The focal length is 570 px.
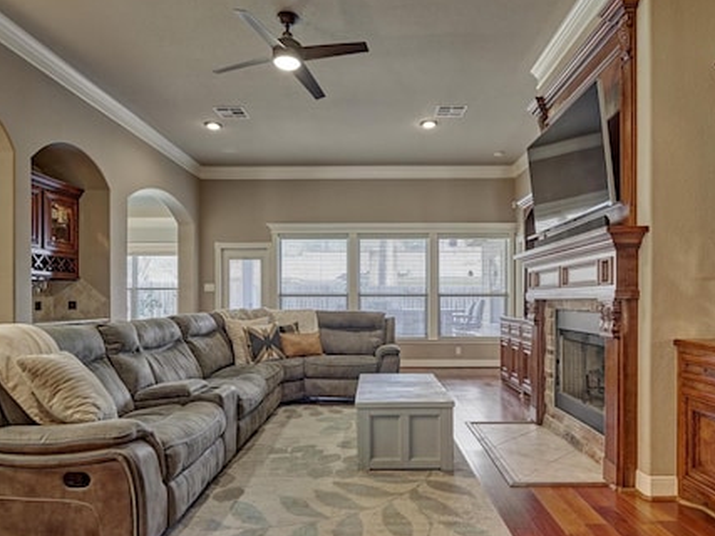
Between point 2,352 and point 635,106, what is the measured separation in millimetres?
3539

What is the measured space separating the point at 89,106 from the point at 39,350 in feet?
11.2

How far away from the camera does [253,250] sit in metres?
8.49

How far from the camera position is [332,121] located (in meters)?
6.38

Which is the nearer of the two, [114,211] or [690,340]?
[690,340]

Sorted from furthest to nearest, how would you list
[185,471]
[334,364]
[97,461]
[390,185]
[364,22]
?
[390,185] > [334,364] > [364,22] > [185,471] > [97,461]

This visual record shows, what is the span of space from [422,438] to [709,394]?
1603 millimetres

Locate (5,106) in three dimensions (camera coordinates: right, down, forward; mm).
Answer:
(-2563, -1173, 4321)

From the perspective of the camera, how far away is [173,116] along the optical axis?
247 inches

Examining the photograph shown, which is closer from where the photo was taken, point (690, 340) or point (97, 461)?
point (97, 461)

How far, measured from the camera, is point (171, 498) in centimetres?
266

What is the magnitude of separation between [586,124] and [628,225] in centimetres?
77

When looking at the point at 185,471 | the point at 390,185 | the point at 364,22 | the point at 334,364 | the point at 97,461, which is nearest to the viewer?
the point at 97,461

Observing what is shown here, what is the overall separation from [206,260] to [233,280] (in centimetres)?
48

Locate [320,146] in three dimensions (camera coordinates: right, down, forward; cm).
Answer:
(-46, -154, 742)

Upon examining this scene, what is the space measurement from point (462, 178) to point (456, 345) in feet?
8.06

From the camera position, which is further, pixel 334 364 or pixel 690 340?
pixel 334 364

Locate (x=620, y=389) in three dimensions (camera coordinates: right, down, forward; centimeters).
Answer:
(151, 70, 321)

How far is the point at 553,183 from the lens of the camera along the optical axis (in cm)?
429

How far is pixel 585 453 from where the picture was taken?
3.82 m

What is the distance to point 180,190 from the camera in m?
7.74

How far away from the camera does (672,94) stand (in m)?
3.16

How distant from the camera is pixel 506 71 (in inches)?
197
